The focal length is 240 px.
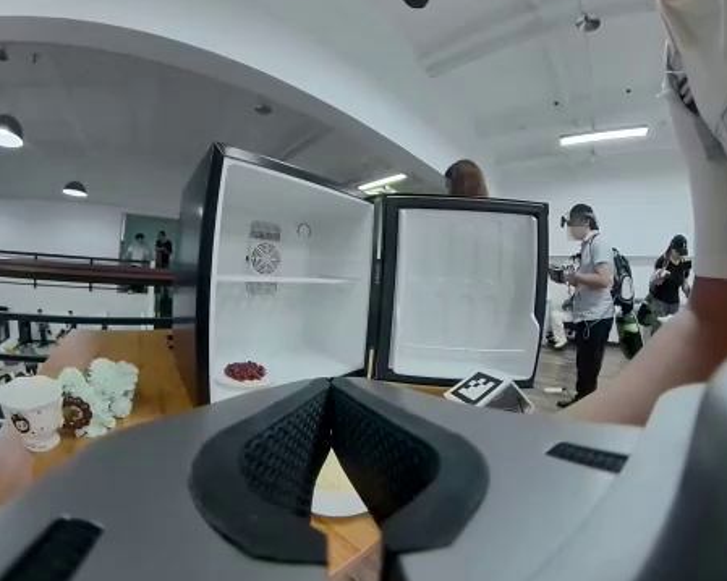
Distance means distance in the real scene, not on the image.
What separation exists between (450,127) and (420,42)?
116.6 cm

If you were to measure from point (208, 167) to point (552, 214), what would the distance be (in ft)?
16.052

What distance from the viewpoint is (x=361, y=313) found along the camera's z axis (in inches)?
24.30

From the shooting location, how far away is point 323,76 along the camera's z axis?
1318mm

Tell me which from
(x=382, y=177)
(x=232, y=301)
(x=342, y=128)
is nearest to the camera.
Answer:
(x=232, y=301)

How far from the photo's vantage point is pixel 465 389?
0.300 metres

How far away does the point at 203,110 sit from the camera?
84.56 inches

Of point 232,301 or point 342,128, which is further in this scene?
point 342,128

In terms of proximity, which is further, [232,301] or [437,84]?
[437,84]

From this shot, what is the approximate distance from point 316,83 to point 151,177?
4.233m

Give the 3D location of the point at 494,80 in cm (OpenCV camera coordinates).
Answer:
(175.5, -254.0, 227.8)

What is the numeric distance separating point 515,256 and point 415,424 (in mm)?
593

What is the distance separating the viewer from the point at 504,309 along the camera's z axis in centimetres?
55.7

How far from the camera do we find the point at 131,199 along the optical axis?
3157mm

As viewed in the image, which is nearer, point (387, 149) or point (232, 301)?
point (232, 301)

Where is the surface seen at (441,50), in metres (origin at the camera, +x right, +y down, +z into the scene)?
(0.995, -2.650, 1.990)

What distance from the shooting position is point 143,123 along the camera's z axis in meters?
2.030

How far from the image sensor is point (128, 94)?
1.475 meters

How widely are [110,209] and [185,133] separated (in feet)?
8.604

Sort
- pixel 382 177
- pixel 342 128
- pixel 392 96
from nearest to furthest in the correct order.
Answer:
pixel 342 128 → pixel 392 96 → pixel 382 177

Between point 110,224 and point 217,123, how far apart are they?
3309 mm

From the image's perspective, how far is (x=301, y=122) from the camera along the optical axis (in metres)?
2.733

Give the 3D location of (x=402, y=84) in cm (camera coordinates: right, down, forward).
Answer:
(47.2, -209.2, 202.2)
